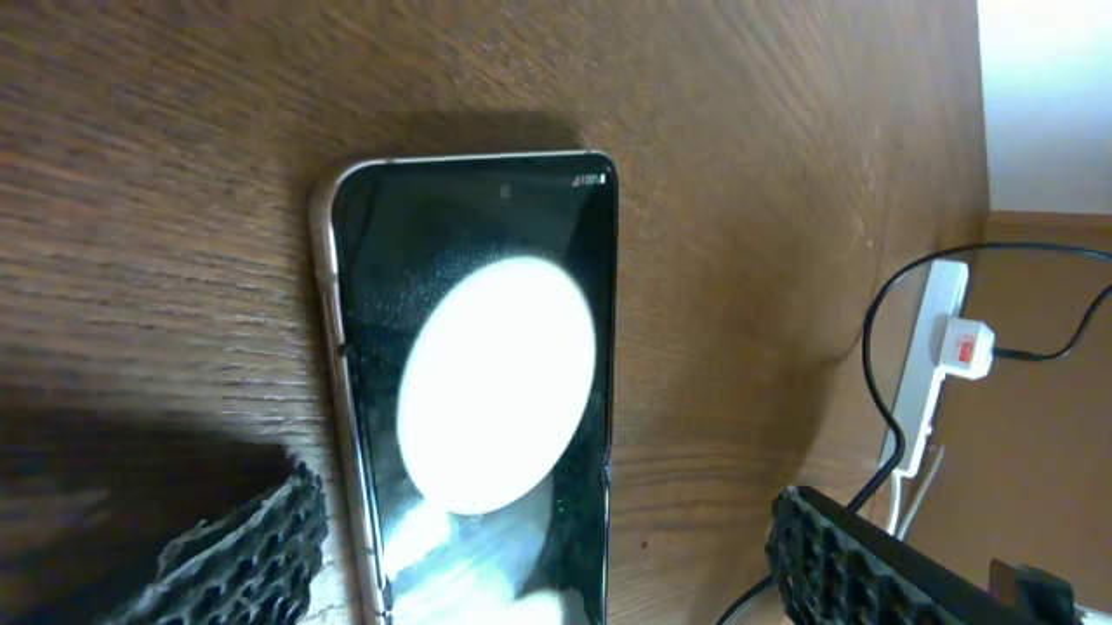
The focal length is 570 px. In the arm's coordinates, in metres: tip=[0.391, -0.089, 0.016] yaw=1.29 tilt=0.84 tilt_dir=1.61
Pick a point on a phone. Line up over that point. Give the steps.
Phone: pixel (464, 242)
Spot straight below the gripper: (451, 460)
Offset right in the picture: about 0.004 m
Offset up in the picture: about 0.044 m
Picture right, in the arm's axes = (cos(yaw), sin(yaw)) = (cos(1.29), sin(1.29)) = (0.277, 0.961)
Picture up, in the arm's axes = (-sin(yaw), cos(yaw)) = (-0.961, 0.277)
Move = offset right * picture right + offset up * picture up = 0.004 * (0.277, 0.961) + 0.044 * (-0.961, 0.277) = (-0.041, 0.016) m
New position = tip + move = (0.391, -0.089) + (-0.041, 0.016) = (0.350, -0.073) m
Distance to move = sqrt((-0.041)^2 + 0.016^2) = 0.044 m
Already lined up (within 0.02 m)? 0.044 >= 0.02, so no
